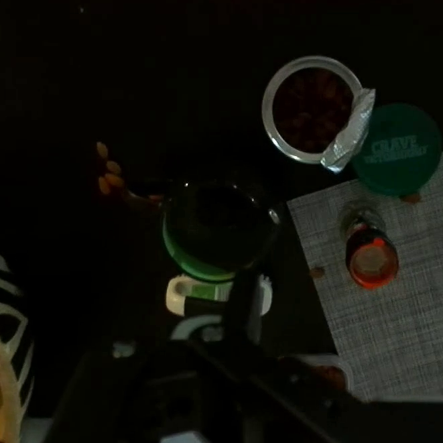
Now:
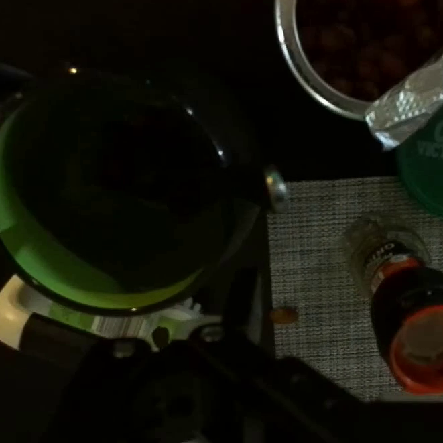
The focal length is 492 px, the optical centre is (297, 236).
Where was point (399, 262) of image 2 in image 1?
[356, 227]
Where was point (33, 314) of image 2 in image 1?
[186, 296]
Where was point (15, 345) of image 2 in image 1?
[181, 313]
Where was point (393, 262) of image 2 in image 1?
[354, 229]
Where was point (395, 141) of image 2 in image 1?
[340, 168]
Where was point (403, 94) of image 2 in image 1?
[336, 145]
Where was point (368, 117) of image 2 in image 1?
[322, 161]
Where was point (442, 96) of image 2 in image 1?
[354, 141]
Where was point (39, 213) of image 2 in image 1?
[182, 245]
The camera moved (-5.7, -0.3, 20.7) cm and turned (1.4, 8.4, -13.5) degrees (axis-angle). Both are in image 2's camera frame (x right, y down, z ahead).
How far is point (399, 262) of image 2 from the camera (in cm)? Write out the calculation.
In image 1: (356, 227)
Lens distortion: small
Without the rotation = (356, 227) rotated by (-1.4, -8.4, 13.5) degrees = (283, 244)
Shift in x = 283 - 399 = -116 px
Pixels from centre = 283 - 297 = -14 px
Depth = (focal length * move right - pixels from centre * move ahead) / shift = (492 * (-5.7) - (-14) * 20.7) / (-116) = (-2804.4 - (-289.8)) / (-116) = -2514.6 / (-116) = 21.7 cm
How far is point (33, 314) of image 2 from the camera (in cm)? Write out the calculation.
In image 1: (186, 296)
Lens distortion: small
Without the rotation = (186, 296) rotated by (-1.4, -8.4, 13.5) degrees = (94, 274)
Shift in x = 94 - 33 = 61 px
Pixels from centre = 94 - 297 = -203 px
Depth = (focal length * move right - pixels from centre * move ahead) / shift = (492 * (-5.7) - (-203) * 20.7) / 61 = (-2804.4 - (-4202.1)) / 61 = 1397.7 / 61 = 22.9 cm
